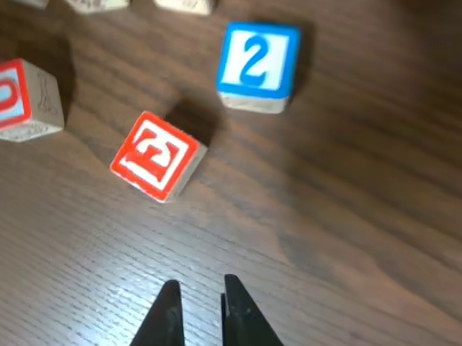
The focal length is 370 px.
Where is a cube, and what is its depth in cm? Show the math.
Pixel: (260, 45)
Edge pixels: (221, 61), (294, 72)
Size in the image = sqrt((294 - 221)^2 + (72 - 61)^2) = 74 px
True size: about 3.0 cm
Distance = focal length * true size / size in the image = 370 * 3.0 / 74 = 15.0 cm
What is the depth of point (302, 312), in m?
0.174
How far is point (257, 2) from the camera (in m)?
0.183
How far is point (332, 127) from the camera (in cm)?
17.5
